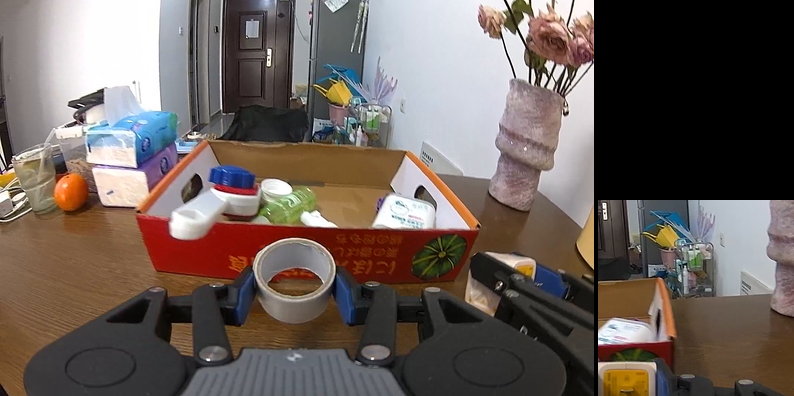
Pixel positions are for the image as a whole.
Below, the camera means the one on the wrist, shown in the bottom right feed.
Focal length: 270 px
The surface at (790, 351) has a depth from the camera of 36 centimeters.
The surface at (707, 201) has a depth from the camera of 209 centimeters.
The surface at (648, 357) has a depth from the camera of 23 centimeters.
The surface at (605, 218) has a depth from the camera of 428 centimeters.
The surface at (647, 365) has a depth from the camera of 12 centimeters.
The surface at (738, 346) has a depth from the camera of 37 centimeters.
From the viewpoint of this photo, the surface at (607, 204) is 421 centimeters away.
